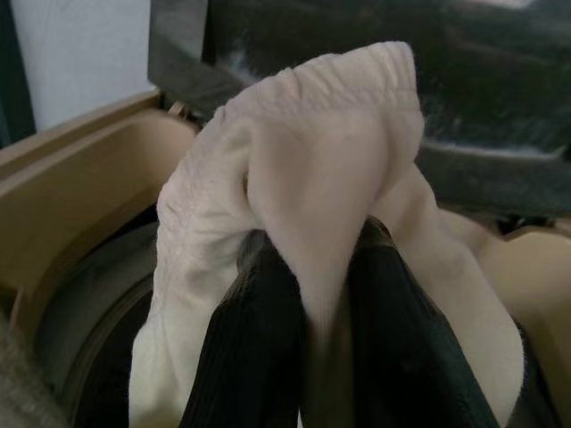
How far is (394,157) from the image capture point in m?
0.078

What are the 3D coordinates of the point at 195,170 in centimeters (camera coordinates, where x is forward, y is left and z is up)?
(9.4, 2.3, 1.0)

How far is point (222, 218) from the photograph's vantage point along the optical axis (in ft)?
0.280

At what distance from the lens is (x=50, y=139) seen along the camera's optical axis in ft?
0.882

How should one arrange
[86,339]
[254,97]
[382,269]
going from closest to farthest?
[382,269] → [254,97] → [86,339]

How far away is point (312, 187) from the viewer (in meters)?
0.069

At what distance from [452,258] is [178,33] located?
12.45 inches

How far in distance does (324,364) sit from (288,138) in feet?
0.141

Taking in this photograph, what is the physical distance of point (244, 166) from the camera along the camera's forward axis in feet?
0.249

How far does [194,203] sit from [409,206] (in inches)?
2.18

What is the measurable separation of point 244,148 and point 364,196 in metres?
0.027

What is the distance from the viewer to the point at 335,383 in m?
0.063

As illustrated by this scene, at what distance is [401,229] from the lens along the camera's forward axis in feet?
0.307

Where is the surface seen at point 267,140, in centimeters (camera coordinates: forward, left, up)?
(7.2, 0.4, 1.3)

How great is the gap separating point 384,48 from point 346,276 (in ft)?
0.191

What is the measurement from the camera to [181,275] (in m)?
0.100

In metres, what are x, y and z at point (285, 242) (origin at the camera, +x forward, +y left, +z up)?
(0.065, 0.000, -0.006)

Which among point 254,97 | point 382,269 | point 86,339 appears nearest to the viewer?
point 382,269

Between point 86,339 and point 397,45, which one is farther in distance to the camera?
point 86,339

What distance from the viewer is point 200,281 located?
99 mm

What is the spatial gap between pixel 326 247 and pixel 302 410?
2.9cm

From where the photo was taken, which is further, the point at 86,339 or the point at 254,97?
the point at 86,339

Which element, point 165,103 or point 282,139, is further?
point 165,103
